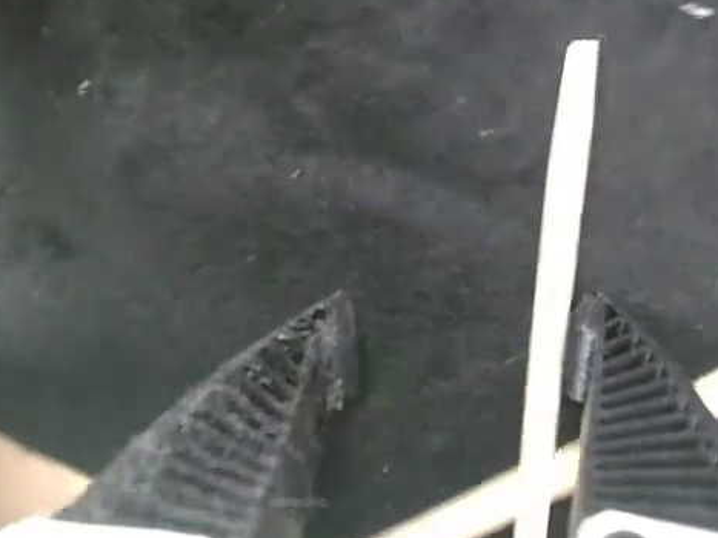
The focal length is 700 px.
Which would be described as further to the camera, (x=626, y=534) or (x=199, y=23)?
(x=199, y=23)

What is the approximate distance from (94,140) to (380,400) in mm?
79

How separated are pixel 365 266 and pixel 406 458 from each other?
4.1 cm

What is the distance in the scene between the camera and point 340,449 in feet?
0.488

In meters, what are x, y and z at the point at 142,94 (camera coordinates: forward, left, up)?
(0.142, 0.044, 0.035)

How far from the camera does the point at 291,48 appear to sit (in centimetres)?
13.3

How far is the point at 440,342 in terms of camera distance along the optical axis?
0.458 ft

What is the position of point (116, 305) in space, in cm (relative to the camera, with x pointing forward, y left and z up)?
(15.3, 5.2, -0.8)

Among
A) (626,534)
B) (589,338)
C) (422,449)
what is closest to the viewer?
(626,534)

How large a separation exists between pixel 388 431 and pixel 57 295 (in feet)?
0.251

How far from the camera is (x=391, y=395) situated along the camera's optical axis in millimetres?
144

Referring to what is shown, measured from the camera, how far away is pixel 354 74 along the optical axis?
13.1 centimetres

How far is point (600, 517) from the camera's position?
8.2 cm

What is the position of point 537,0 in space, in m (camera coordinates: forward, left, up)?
(0.122, -0.032, 0.048)

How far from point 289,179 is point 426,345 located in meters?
0.043

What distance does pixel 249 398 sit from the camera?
0.105 m

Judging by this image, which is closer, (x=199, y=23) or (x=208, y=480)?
(x=208, y=480)

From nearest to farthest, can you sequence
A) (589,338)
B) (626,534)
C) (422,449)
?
1. (626,534)
2. (589,338)
3. (422,449)

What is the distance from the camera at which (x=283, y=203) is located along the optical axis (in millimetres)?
140

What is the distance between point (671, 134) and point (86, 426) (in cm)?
13.6

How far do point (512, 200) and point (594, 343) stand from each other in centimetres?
3.2

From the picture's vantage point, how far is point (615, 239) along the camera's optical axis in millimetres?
128

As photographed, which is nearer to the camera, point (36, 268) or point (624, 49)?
point (624, 49)
